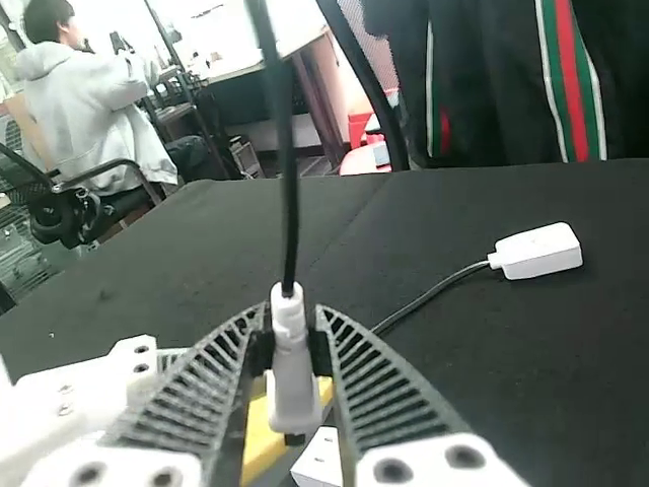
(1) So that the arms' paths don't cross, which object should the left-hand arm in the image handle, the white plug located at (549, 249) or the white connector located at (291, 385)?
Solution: the white connector
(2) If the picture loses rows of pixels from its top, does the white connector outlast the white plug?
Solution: yes
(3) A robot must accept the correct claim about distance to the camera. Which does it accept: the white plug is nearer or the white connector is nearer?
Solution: the white connector is nearer
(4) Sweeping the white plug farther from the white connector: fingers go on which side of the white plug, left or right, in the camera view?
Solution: left
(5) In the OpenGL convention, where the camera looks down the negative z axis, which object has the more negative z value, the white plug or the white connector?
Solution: the white plug
